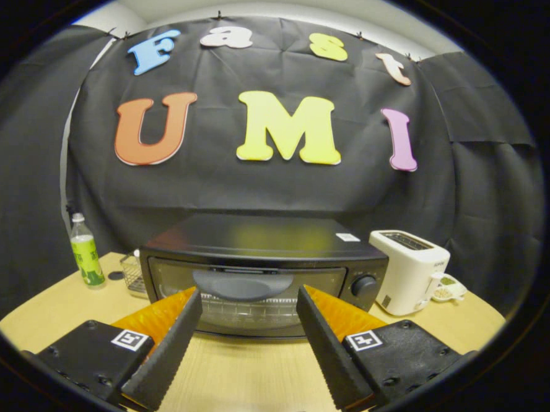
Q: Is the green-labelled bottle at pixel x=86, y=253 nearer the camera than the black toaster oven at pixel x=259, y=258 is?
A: Nope
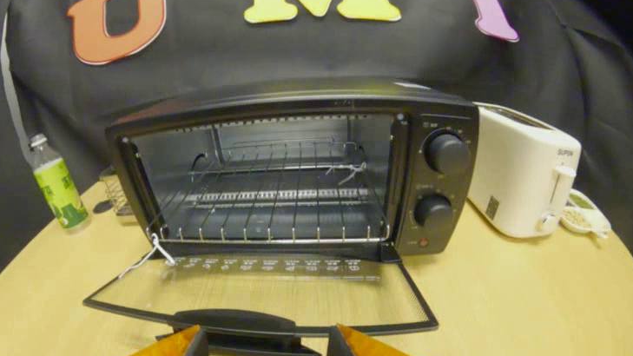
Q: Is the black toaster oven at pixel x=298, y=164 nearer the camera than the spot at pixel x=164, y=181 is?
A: Nope
